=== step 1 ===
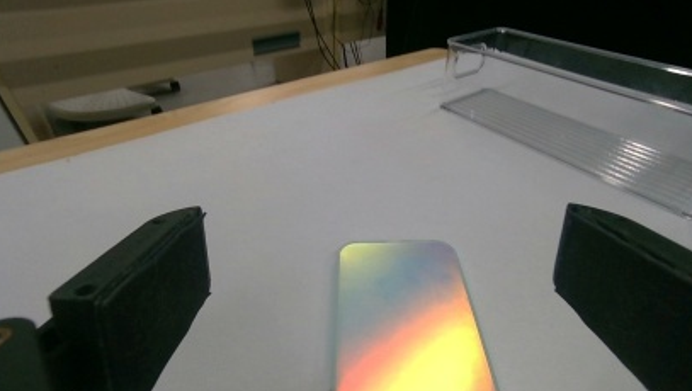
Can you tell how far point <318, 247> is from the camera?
approximately 24.3 cm
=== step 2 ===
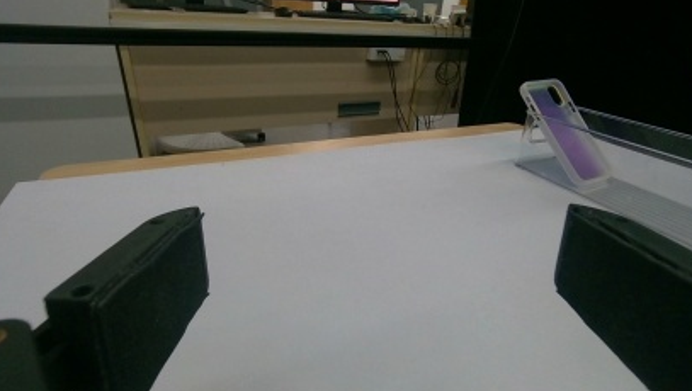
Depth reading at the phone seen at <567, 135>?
approximately 44.9 cm
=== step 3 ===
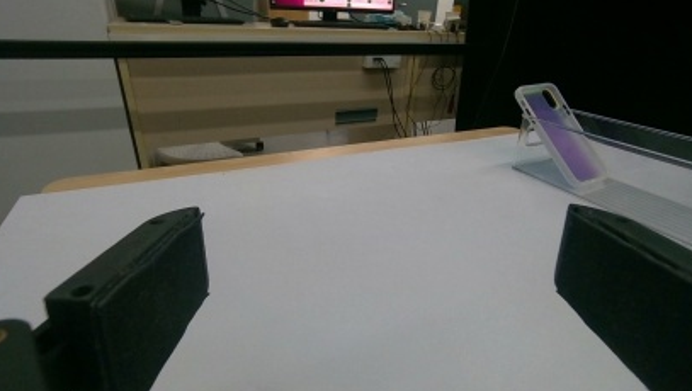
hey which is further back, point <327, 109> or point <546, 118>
point <327, 109>
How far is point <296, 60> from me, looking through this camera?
approximately 144.5 cm
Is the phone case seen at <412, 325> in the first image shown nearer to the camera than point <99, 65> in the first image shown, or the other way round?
the phone case seen at <412, 325> in the first image shown
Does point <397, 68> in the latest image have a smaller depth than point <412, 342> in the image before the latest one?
no
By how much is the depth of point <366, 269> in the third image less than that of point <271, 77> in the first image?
186.7 cm
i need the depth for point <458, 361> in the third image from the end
approximately 18.0 cm
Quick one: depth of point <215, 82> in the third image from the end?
approximately 203.8 cm
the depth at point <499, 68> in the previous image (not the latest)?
approximately 141.2 cm
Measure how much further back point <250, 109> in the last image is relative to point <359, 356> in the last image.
approximately 124.6 cm
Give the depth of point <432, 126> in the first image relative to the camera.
approximately 38.4 cm
